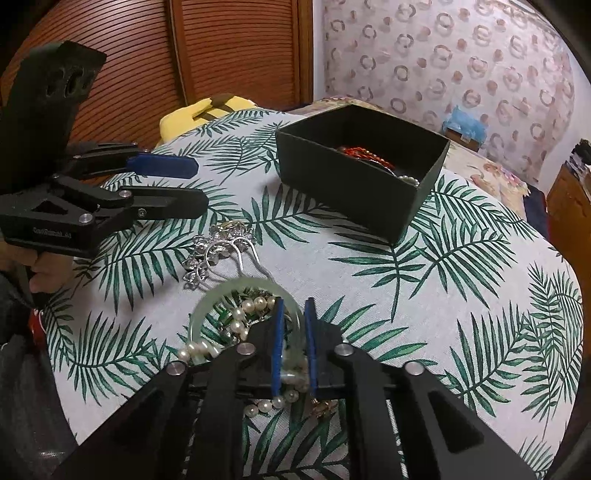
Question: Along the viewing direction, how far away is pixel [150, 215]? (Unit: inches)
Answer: 4.0 in

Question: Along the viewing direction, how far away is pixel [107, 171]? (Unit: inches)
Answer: 4.9 in

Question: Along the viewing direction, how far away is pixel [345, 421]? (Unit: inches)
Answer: 3.7 in

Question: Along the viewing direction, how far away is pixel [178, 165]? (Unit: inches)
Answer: 6.2 in

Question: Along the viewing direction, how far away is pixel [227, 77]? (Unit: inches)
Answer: 29.9 in

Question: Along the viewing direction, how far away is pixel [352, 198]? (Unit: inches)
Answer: 6.6 in

